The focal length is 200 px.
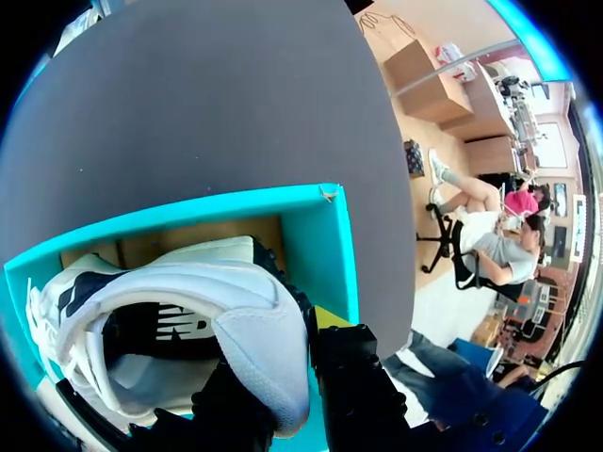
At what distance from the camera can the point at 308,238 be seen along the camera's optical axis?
15.5 cm

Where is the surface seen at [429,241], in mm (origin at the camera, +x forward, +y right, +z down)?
(1448, 1105, 93)

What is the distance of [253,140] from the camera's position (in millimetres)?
220

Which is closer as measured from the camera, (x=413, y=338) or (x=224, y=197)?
(x=224, y=197)

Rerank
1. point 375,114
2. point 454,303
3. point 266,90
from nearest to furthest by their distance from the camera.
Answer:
1. point 266,90
2. point 375,114
3. point 454,303

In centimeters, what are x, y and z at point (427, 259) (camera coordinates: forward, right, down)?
(146.2, 110.2, 24.9)

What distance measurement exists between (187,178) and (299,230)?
14.3cm

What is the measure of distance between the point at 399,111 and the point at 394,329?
1594mm

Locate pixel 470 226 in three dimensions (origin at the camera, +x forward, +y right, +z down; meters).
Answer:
(0.925, 1.088, -0.027)

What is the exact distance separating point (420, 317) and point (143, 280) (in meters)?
2.06

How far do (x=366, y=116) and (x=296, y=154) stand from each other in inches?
5.81

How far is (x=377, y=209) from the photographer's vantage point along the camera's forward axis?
285 millimetres

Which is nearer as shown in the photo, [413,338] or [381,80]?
[381,80]

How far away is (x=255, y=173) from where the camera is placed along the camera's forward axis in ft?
0.73

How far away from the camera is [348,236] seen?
0.353 feet

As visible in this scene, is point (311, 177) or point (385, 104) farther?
point (385, 104)

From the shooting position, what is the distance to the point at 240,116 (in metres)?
0.21

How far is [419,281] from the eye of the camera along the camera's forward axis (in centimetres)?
145.2

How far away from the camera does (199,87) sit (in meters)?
0.19

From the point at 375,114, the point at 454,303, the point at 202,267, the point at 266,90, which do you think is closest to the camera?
the point at 202,267

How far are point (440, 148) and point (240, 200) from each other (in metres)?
2.08

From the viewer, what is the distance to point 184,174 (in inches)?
7.73

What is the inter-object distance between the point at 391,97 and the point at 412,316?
1.27 m
